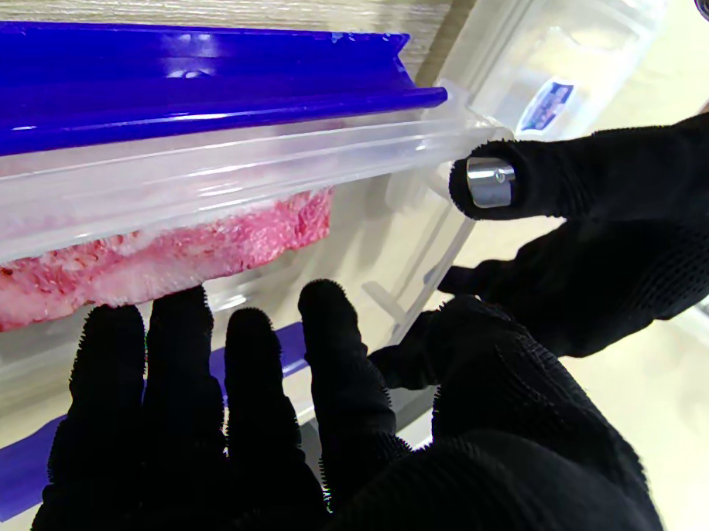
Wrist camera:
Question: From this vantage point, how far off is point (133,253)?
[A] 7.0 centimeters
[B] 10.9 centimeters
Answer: B

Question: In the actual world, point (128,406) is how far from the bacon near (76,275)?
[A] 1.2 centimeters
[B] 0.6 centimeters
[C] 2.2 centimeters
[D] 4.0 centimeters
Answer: D

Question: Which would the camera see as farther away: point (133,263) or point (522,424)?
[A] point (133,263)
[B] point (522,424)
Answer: A

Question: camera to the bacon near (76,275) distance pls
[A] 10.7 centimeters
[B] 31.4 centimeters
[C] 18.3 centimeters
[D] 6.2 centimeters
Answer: A

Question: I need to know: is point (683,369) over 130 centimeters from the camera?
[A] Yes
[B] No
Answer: B

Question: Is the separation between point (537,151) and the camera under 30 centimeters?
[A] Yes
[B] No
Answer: A

